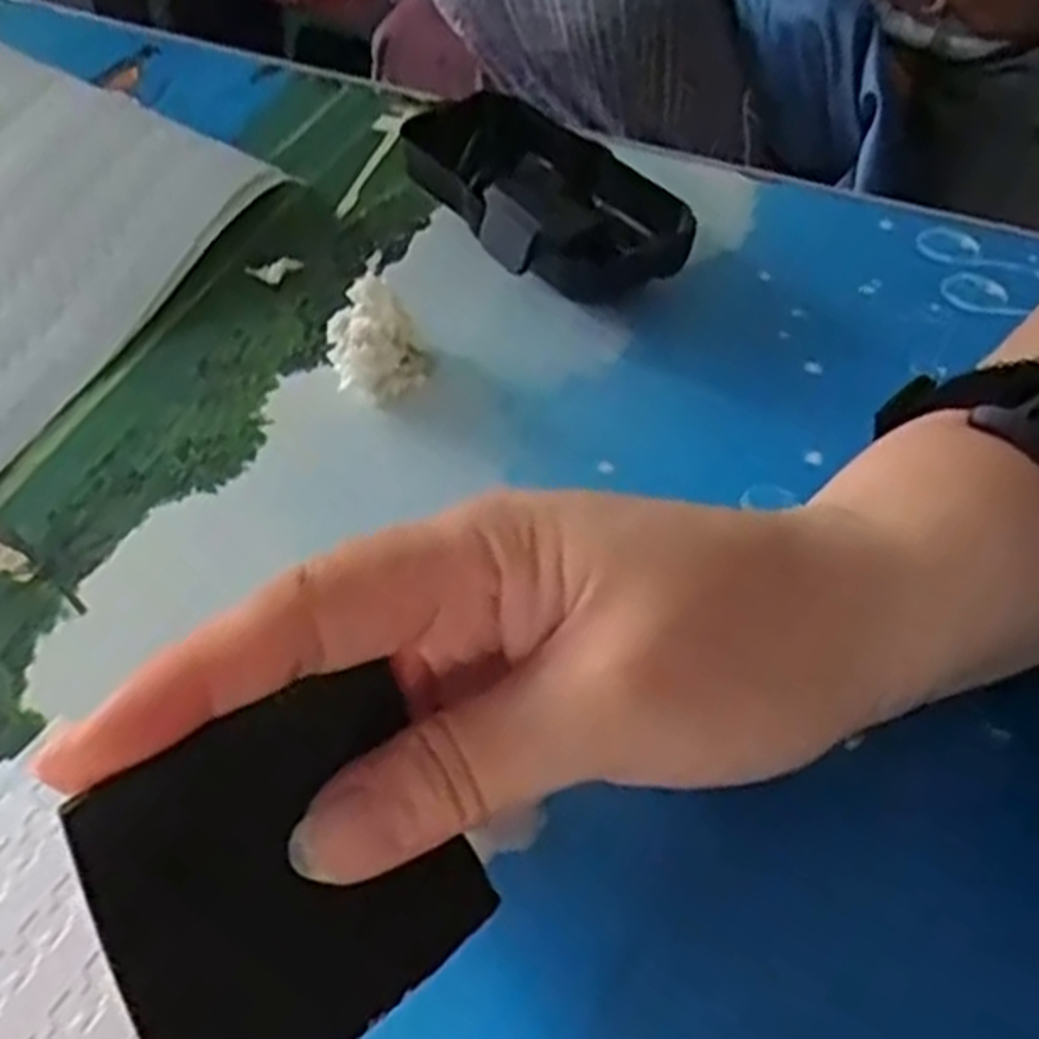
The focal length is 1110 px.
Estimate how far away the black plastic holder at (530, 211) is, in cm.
37.6
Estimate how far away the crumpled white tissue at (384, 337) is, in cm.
32.6
